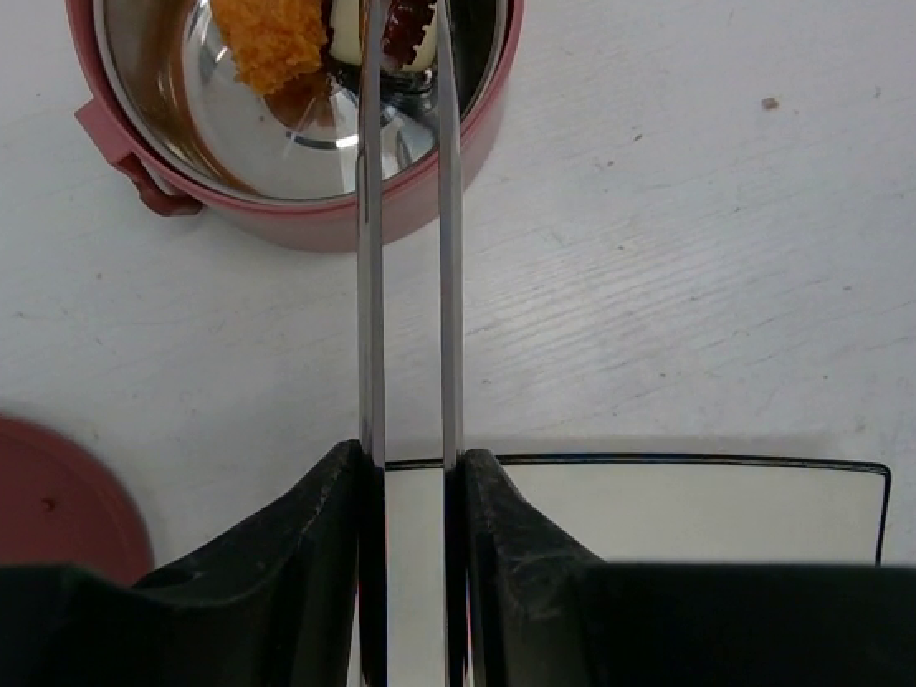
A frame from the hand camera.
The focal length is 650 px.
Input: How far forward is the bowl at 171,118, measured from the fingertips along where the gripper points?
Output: That'd be 15 cm.
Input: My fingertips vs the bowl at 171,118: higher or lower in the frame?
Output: The fingertips are lower in the frame.
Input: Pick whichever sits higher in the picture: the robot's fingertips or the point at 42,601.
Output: The robot's fingertips are higher in the picture.
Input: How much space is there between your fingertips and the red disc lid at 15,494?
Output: It measures 21 cm.
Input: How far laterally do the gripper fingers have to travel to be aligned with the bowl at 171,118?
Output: Roughly 9 cm left.
